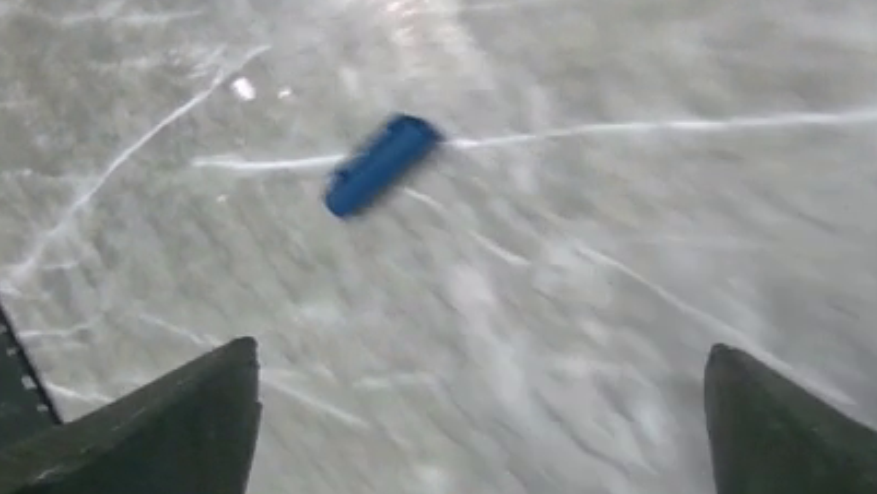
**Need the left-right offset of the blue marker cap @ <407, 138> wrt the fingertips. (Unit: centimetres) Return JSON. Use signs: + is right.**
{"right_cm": -2.7}

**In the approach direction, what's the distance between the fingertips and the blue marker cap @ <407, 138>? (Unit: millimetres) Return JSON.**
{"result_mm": 118}

